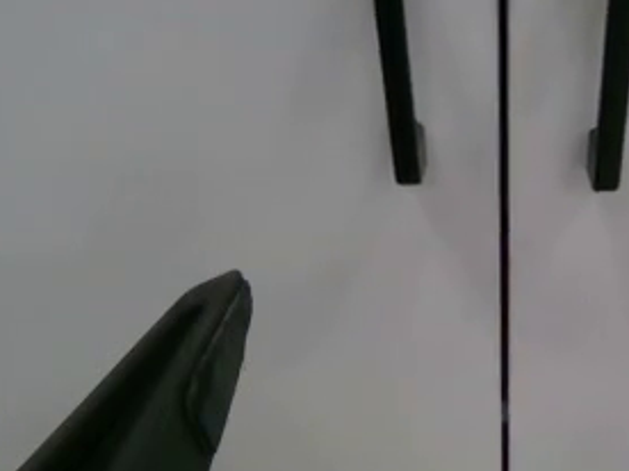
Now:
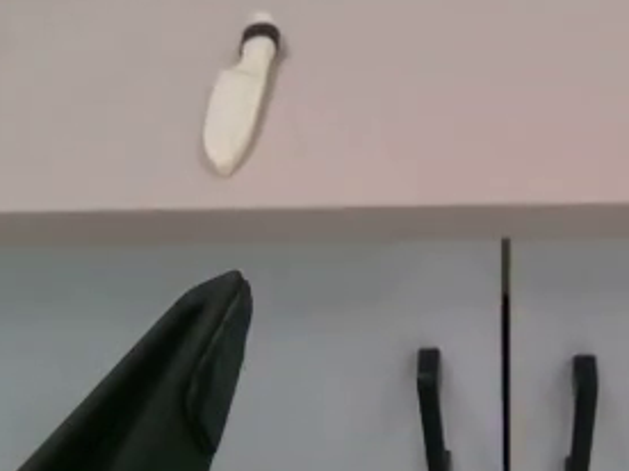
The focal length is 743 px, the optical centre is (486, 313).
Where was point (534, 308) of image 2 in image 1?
out of view
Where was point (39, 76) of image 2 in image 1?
out of view
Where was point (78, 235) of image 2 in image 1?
out of view
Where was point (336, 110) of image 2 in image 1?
out of view
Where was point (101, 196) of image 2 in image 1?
out of view
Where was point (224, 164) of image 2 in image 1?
out of view
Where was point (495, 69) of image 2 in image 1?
out of view
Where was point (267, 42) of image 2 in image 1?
out of view
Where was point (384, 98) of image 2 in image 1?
out of view
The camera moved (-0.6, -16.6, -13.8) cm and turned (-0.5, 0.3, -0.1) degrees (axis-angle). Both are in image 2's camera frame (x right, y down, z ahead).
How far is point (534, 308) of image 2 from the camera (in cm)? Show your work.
In image 1: out of view, so can't triangulate
Depth by eye: about 37.3 cm
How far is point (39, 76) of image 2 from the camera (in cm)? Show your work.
In image 1: out of view, so can't triangulate
Depth by eye: about 43.3 cm
